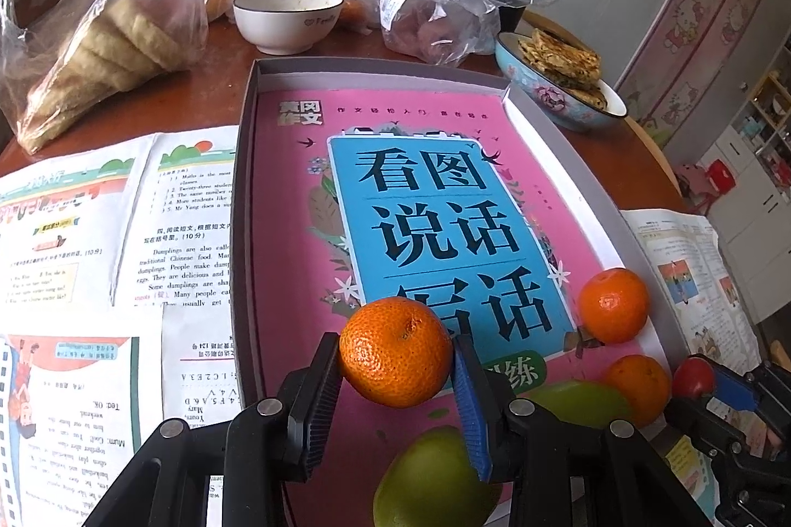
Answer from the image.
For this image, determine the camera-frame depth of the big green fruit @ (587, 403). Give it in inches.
4.2
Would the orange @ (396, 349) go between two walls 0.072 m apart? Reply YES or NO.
YES
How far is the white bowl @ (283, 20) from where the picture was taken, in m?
0.236
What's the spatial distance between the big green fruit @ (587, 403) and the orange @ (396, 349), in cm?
8.0
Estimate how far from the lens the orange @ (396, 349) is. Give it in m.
0.102
